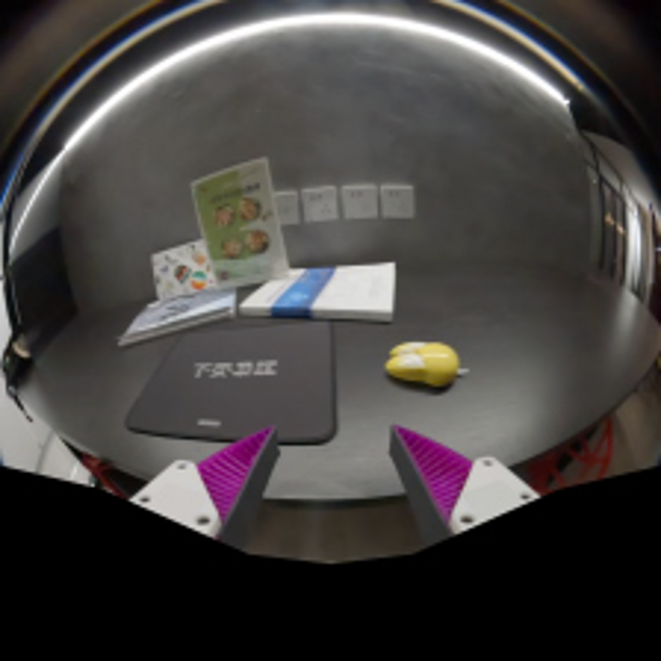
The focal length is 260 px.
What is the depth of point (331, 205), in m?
0.614
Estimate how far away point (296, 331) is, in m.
0.429
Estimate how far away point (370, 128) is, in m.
0.507
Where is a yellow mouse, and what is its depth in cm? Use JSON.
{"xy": [423, 364], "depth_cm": 29.2}
